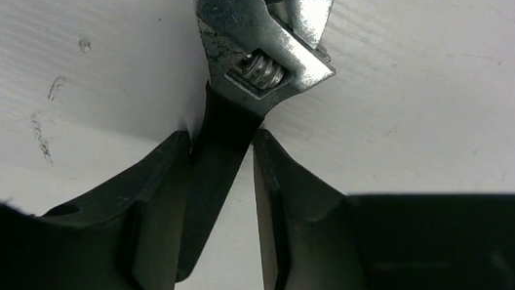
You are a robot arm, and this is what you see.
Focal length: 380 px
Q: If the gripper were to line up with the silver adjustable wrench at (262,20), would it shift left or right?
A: right
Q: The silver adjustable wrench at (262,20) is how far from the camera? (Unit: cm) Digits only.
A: 11
